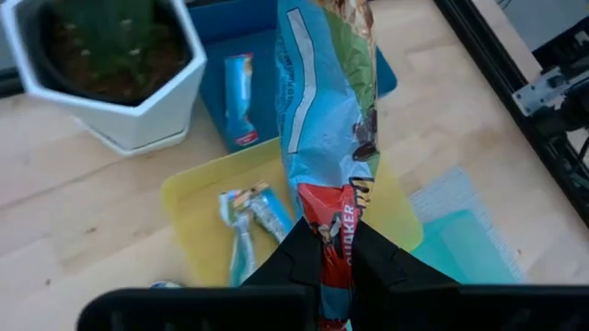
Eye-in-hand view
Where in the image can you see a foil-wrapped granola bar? (328, 109)
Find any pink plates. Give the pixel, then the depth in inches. This photo doesn't show any pink plates.
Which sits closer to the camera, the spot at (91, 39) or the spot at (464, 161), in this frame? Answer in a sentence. In this photo, of the spot at (91, 39) and the spot at (464, 161), the one closer to the camera is the spot at (91, 39).
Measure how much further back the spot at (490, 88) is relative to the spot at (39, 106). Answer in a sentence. Subtracting the depth of the spot at (39, 106) from that of the spot at (490, 88) gives 9.8 inches.
